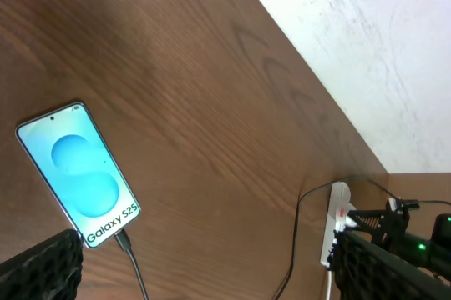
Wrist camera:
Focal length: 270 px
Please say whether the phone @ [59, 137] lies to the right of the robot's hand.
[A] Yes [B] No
B
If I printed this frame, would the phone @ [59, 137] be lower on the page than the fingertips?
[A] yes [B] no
B
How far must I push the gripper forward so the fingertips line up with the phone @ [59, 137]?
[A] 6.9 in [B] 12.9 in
A
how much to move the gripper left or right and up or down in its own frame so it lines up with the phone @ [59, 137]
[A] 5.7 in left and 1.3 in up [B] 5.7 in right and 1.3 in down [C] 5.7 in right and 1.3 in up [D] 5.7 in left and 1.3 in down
D
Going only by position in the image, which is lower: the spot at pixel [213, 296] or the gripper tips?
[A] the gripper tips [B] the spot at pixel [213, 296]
B
